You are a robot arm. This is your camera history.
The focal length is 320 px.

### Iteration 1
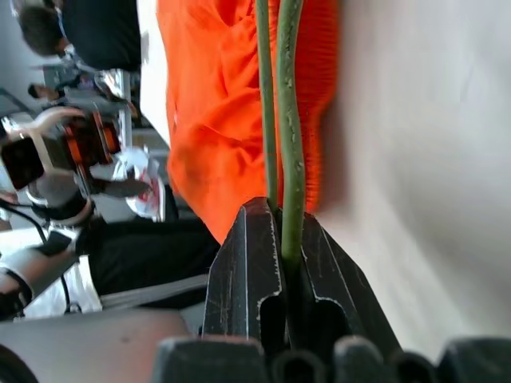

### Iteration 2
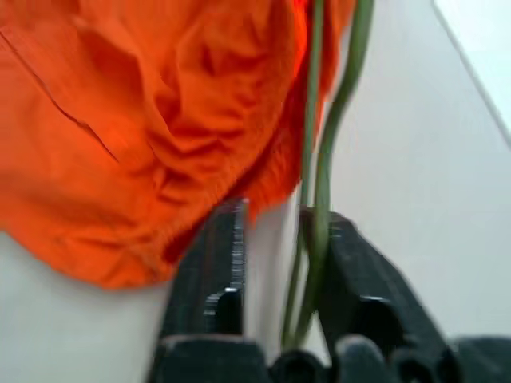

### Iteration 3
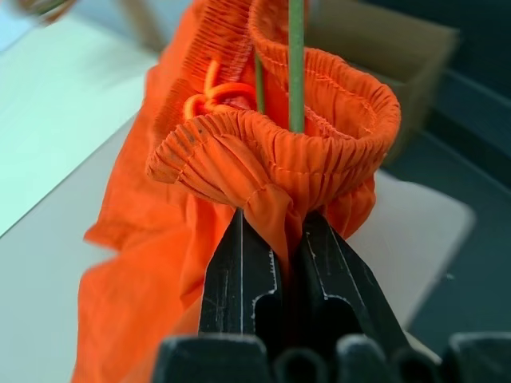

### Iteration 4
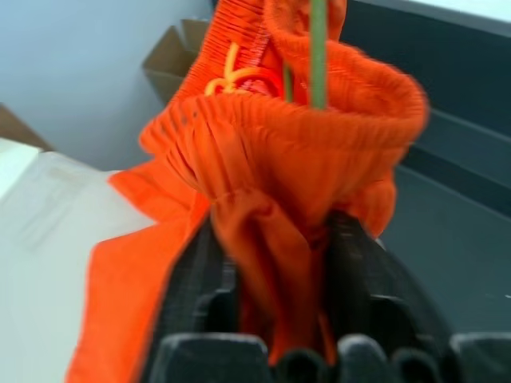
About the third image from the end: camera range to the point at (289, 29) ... 0.11 metres
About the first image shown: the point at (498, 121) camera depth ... 0.09 metres
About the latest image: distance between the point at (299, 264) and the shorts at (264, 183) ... 0.02 metres
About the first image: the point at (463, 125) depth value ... 0.10 metres
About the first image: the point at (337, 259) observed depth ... 0.07 metres
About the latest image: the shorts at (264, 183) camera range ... 0.07 metres
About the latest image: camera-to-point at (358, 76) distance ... 0.07 metres
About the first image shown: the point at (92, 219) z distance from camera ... 0.43 metres
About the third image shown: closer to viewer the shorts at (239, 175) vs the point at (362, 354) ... The point at (362, 354)
